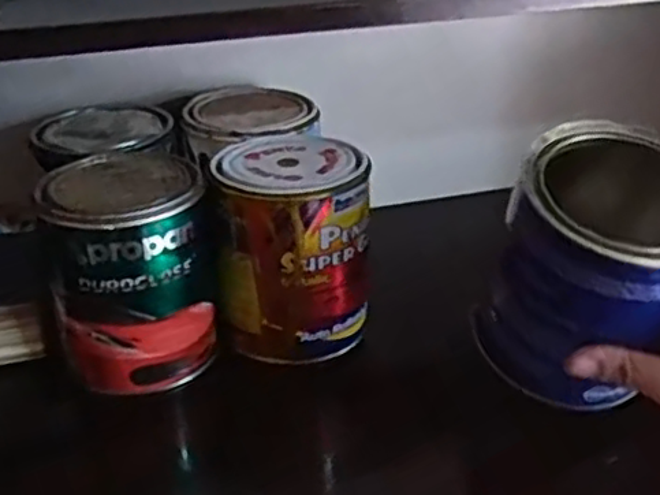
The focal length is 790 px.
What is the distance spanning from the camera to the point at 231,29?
0.547 metres

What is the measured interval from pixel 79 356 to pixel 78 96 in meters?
0.265

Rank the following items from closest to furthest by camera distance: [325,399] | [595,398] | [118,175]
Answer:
[595,398] → [118,175] → [325,399]

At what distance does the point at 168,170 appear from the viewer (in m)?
0.517

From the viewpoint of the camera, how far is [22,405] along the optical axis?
568 millimetres

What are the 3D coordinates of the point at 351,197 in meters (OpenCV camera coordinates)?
(0.014, -0.032, 0.504)

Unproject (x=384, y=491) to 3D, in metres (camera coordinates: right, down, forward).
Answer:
(0.043, 0.194, 0.630)

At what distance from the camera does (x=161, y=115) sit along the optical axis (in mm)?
607

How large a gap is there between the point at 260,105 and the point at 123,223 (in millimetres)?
203

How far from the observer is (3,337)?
529mm

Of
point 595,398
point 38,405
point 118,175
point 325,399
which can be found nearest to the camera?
point 595,398

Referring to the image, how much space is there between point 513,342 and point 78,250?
0.853 feet

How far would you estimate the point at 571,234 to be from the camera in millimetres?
392

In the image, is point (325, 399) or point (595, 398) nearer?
point (595, 398)

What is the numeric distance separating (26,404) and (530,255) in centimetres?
37.8

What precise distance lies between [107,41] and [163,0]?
0.425ft

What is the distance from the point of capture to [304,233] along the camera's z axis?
49.6cm

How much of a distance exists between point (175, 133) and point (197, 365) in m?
0.184

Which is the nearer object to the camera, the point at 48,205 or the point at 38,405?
the point at 48,205

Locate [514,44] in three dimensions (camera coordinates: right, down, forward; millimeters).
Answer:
(161, -177, 694)

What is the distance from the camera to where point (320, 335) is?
0.535 meters

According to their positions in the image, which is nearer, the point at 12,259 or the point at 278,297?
the point at 278,297

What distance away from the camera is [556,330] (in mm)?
426
